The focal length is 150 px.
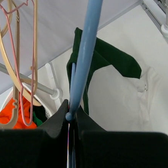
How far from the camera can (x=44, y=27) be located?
2.008ft

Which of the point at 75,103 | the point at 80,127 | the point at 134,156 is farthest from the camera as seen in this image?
the point at 75,103

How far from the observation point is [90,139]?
0.112 ft

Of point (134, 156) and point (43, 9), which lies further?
point (43, 9)

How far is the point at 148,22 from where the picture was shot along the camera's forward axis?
0.58 meters

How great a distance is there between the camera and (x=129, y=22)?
2.037 feet

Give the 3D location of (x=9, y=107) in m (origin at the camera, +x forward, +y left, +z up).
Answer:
(0.664, 0.344, -0.107)

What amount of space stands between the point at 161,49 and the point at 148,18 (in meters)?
0.14

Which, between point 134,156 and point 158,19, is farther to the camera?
point 158,19

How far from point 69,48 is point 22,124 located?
41.7 centimetres

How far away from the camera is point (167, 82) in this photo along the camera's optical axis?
49.5cm

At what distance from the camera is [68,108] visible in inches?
4.52

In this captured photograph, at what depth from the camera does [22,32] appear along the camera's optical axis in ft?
1.96

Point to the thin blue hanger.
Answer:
(85, 56)

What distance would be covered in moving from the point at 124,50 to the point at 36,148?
60.8 centimetres

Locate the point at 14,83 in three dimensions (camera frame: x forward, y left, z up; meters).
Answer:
(0.314, 0.152, 0.001)

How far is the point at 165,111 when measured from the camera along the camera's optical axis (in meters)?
0.48

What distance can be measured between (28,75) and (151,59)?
64.7cm
